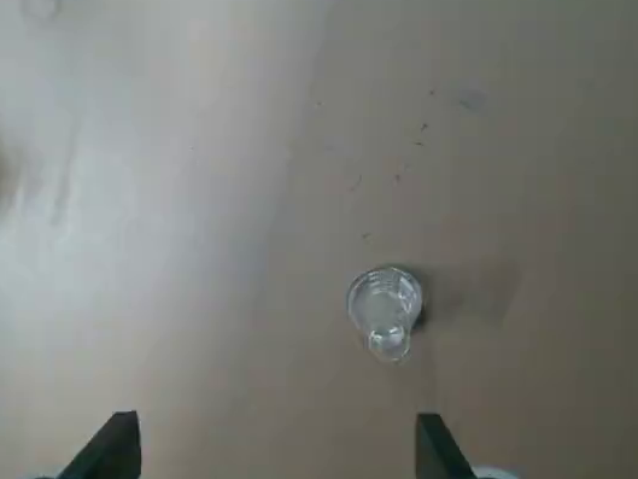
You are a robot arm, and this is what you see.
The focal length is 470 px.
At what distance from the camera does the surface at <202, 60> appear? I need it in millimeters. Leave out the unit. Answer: 536
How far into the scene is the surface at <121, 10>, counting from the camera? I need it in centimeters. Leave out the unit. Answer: 53.7
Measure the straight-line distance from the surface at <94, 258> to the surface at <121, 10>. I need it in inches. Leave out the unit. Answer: 11.6
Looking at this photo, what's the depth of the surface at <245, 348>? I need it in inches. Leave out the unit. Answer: 22.5
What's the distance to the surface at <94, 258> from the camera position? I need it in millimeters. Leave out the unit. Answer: 575
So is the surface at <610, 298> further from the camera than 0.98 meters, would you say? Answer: nope
